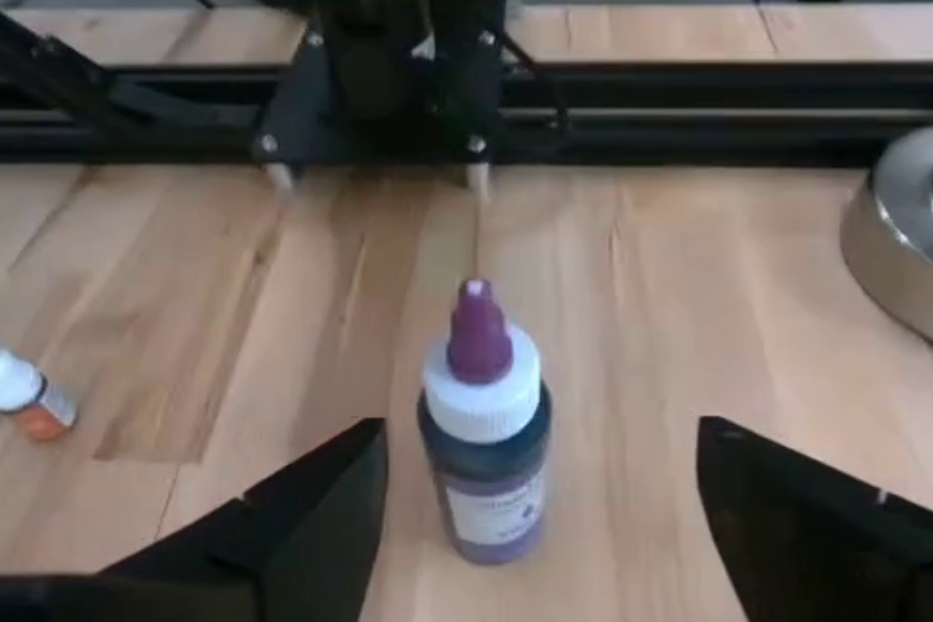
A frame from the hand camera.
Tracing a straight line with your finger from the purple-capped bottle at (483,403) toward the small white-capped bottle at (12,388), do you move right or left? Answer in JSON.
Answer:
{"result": "left"}
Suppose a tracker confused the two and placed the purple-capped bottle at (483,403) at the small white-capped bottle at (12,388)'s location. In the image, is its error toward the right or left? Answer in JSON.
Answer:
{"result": "left"}
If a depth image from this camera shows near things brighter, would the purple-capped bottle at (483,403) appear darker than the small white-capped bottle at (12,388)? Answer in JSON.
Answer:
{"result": "no"}
